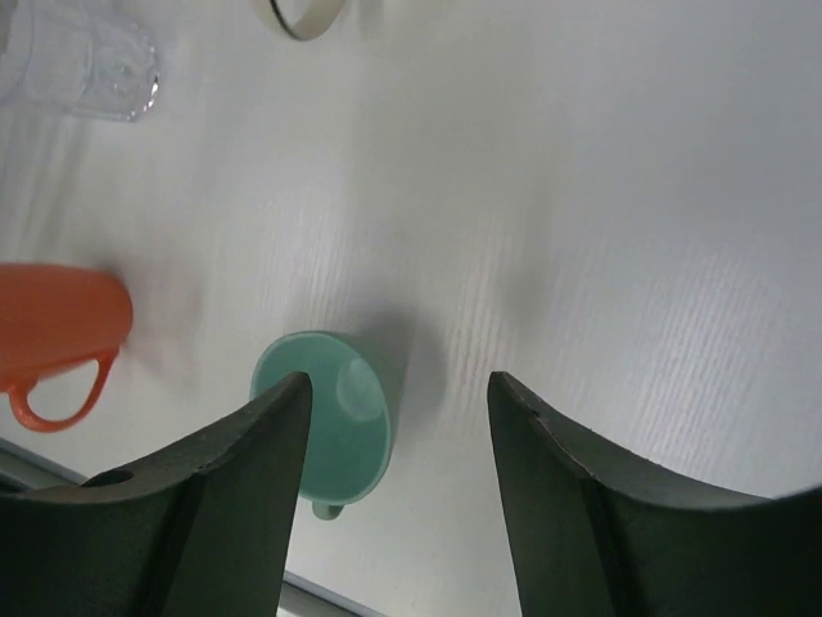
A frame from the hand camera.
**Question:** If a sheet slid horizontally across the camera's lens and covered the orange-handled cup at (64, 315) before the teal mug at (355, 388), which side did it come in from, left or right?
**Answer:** left

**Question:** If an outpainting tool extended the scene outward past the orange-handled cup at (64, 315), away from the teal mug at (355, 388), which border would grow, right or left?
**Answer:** left

